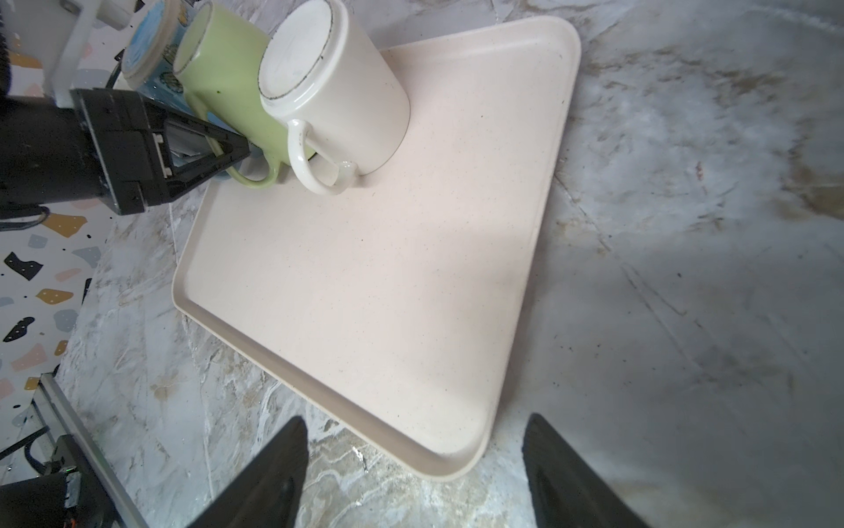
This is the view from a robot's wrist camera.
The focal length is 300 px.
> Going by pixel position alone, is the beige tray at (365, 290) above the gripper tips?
Yes
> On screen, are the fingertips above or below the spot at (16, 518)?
Above
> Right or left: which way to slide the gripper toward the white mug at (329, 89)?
left
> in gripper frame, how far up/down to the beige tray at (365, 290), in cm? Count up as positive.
-2.8
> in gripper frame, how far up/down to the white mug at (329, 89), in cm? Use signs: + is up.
9.5
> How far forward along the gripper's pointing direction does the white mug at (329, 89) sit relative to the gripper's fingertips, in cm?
14.3
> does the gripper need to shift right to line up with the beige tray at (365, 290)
No
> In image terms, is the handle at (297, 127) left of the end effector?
Yes
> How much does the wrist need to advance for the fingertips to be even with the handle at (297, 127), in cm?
14.4
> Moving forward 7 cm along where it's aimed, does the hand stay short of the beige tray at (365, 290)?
Yes
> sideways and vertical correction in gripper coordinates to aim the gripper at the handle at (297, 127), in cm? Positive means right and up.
(-7.9, 7.5)
